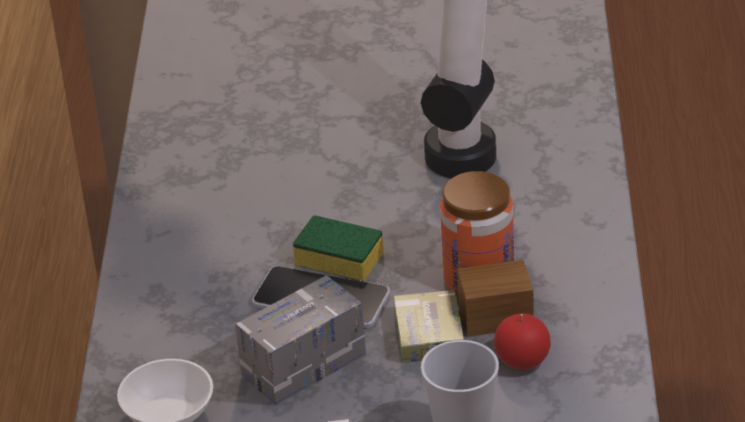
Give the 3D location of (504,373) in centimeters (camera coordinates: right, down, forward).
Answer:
(14.7, 18.1, 248.6)

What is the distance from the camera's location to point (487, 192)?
2.53 m

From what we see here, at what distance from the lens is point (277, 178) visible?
279.8 cm

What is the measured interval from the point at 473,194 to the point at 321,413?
1.005 feet

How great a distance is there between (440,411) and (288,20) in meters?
0.89

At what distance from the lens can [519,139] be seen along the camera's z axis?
9.298ft

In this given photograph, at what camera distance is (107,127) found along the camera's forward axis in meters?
3.93

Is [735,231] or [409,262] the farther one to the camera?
[735,231]

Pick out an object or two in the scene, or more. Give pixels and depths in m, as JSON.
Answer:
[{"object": "bowl", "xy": [165, 391], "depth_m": 2.486}]

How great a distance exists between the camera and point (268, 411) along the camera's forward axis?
2460mm

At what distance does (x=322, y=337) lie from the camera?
8.077 feet

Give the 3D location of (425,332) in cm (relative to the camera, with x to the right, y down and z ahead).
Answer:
(6.0, 13.7, 250.8)

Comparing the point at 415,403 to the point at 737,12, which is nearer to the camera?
the point at 415,403

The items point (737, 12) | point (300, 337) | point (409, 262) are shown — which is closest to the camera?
point (300, 337)

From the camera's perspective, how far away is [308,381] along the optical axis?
2482 millimetres

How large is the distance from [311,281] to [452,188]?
0.21 metres

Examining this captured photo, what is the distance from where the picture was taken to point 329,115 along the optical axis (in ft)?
9.51

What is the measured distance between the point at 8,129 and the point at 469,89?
0.79 m
